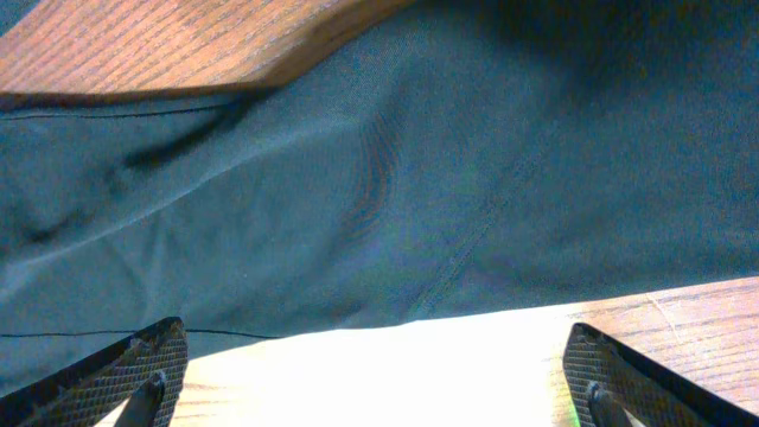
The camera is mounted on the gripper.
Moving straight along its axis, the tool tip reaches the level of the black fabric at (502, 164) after 7 centimetres.
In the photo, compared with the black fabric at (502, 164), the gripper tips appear lower.
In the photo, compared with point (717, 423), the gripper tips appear higher.
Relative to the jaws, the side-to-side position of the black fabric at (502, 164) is 5 centimetres to the right.
